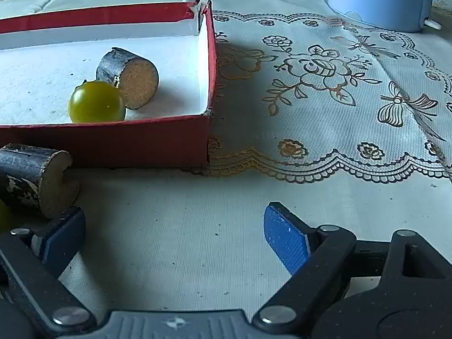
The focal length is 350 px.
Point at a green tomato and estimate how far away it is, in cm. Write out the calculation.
Location: (95, 102)
Opposite edges: (69, 102), (122, 100)
Size in pixels = sqrt((122 - 69)^2 + (102 - 100)^2) = 53 px
Actual size ≈ 3.2 cm
Depth = focal length * actual size / size in pixels = 350 * 3.2 / 53 = 21.1 cm
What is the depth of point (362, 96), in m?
0.25
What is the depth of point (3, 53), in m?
0.33
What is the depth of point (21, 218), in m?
0.16
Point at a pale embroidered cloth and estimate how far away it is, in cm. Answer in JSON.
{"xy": [383, 131], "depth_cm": 20.9}
